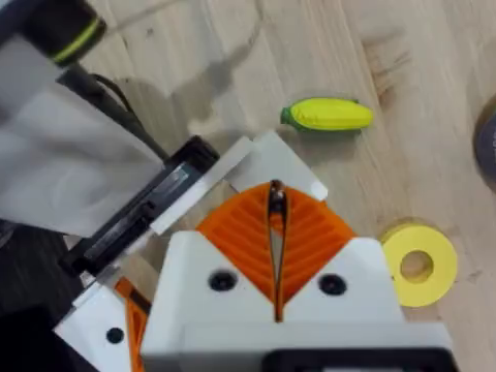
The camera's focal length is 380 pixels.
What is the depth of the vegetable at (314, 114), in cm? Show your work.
Real size ≈ 9.1 cm
Edges: (280, 114), (372, 114)
Size in pixels = 372 - 280 = 92 px
Distance = focal length · real size / size in pixels = 380 · 9.1 / 92 = 37.6 cm
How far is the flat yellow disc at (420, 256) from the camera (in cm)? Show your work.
Real size ≈ 8.9 cm
Edges: (411, 223), (434, 301)
Size in pixels = √((434 - 411)² + (301 - 223)²) = 81 px
Distance = focal length · real size / size in pixels = 380 · 8.9 / 81 = 41.8 cm
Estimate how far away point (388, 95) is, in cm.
39.4
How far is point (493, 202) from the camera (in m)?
0.412
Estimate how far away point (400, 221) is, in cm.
40.9
